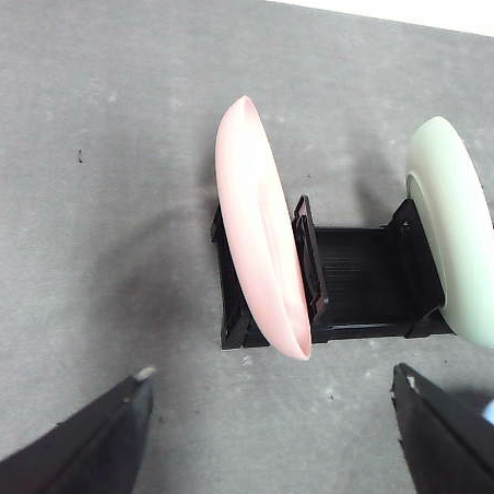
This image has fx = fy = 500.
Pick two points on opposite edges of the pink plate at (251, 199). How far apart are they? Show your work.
Actual size ≈ 16.6 cm
Edge pixels: (233, 104), (284, 353)
Size in pixels = √((284 − 233)² + (353 − 104)²) = 254 px
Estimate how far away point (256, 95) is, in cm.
58.1
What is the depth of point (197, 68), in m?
0.576
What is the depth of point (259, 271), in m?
0.285
